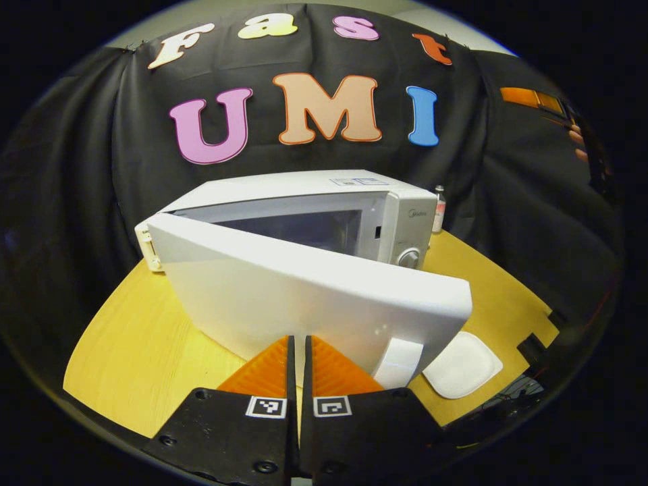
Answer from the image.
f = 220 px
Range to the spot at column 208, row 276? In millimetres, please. 171 millimetres
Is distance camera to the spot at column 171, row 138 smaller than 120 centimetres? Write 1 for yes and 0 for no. 1
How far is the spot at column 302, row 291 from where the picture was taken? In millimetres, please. 125 millimetres
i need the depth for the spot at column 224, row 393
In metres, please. 0.062 metres
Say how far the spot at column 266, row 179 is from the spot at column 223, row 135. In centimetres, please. 40.6 centimetres
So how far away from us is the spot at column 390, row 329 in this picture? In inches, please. 4.4 inches
